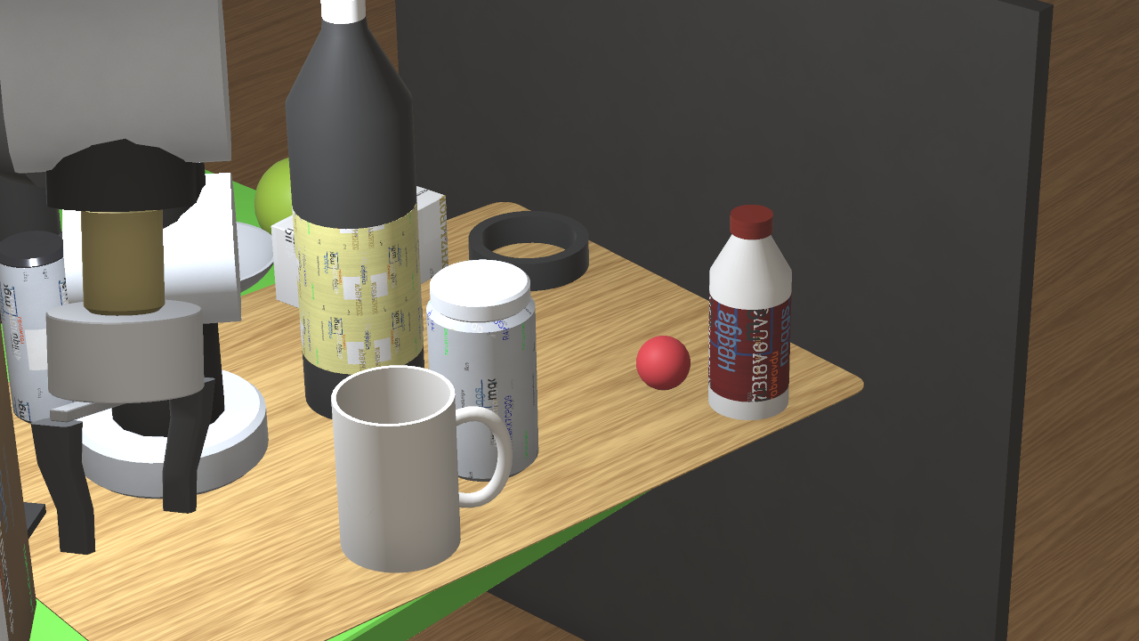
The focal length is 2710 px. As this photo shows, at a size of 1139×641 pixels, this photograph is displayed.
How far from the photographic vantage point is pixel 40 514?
1.83 m

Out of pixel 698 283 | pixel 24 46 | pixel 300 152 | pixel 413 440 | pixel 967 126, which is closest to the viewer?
pixel 24 46

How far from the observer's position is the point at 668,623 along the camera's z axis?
2661 mm

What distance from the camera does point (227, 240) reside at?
1.79 m

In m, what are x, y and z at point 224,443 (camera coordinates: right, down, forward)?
(-0.236, 0.084, 1.855)

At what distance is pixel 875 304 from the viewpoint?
2.32 meters

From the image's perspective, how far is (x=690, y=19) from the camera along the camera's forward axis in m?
2.35

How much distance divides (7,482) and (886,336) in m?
0.92

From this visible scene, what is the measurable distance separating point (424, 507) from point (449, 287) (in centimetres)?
16.1

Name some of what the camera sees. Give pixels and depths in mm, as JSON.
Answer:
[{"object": "bottle", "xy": [353, 206], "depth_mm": 1864}, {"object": "can", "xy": [25, 316], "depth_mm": 1902}]

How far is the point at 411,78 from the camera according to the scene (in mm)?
2626

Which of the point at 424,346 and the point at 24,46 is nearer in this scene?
the point at 24,46

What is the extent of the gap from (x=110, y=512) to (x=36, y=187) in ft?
1.09

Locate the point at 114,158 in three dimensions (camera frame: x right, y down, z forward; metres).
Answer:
(-0.234, -0.084, 1.393)

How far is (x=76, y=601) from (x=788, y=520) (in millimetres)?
909

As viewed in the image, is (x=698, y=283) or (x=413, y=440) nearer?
(x=413, y=440)

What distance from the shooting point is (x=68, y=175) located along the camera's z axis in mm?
1401

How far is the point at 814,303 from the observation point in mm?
2370
